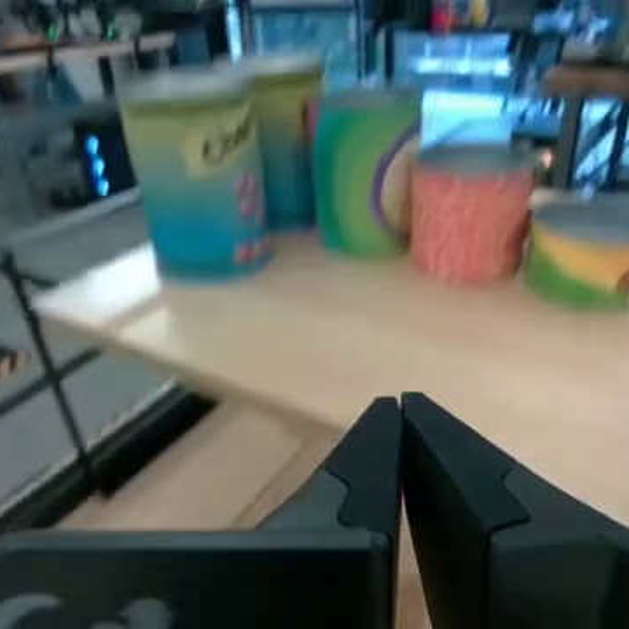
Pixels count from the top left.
Operator: Looking at this frame, should the TCP go left to align with the orange-patterned can seen at x=472, y=177?
Robot: No
Operator: How far must the end effector move forward until its tips are level with the orange-patterned can seen at x=472, y=177 in m? Just the number.
Robot: 0.180
Operator: Say whether I should move up or down, in my camera's view, to point at the orange-patterned can seen at x=472, y=177.
Robot: up
